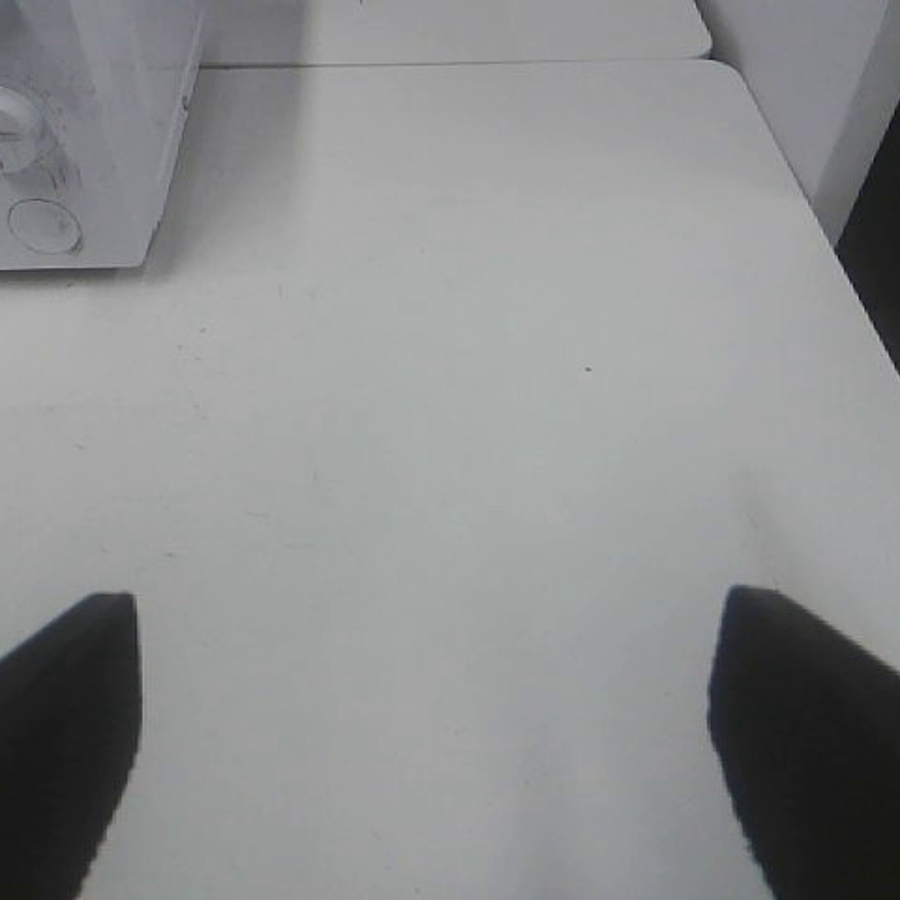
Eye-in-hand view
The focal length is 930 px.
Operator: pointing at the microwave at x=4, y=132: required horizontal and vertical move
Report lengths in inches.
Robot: 7.4 to the left, 1.5 up
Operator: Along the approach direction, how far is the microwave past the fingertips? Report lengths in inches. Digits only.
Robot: 14.0
